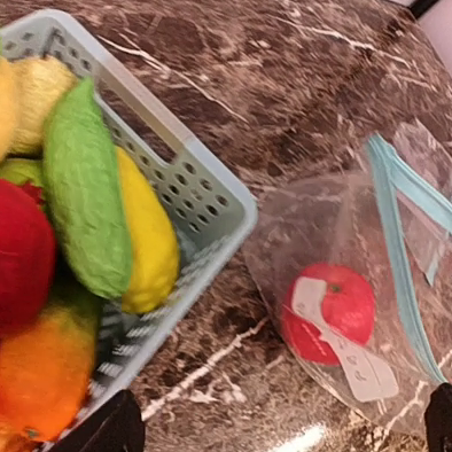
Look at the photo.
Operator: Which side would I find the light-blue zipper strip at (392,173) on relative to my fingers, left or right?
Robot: The answer is right.
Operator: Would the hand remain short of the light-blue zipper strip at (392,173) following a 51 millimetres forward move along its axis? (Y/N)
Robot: Y
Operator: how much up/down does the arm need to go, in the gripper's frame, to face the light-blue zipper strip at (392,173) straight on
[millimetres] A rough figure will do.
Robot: Just 29 millimetres up.
